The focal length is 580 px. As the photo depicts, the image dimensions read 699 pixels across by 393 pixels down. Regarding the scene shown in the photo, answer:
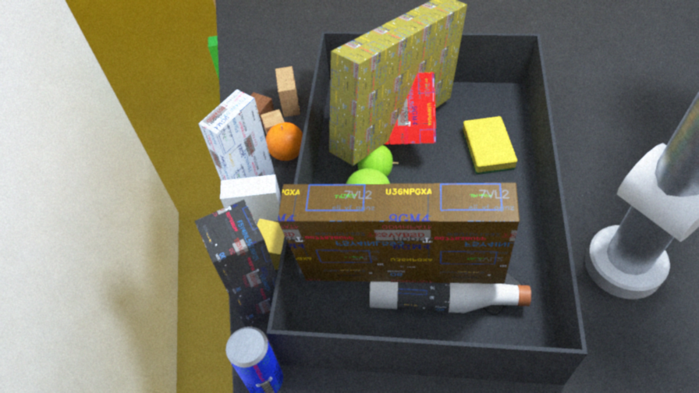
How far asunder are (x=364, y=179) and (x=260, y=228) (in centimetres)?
18.2

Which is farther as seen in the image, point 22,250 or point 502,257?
point 22,250

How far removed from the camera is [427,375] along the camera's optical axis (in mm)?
826

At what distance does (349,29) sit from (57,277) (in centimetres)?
78.1

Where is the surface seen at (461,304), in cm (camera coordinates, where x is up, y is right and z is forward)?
(-15.5, 16.1, 83.6)

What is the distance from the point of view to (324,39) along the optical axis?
109.7 centimetres

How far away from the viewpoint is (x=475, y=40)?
107.5 cm

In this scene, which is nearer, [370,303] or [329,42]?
[370,303]

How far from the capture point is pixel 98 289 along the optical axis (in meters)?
1.285

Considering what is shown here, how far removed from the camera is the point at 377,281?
33.27 inches

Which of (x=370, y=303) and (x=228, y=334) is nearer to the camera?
(x=370, y=303)

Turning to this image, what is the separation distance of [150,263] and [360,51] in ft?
3.593

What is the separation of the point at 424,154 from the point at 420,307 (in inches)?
12.64

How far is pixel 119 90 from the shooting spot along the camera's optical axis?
8.174ft

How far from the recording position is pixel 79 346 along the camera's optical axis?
114.6 centimetres

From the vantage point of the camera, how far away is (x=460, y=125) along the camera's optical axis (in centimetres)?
109.5

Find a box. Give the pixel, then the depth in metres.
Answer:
(287, 91), 1.087 metres

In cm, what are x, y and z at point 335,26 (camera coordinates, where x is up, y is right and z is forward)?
(37.6, -3.2, 129.1)
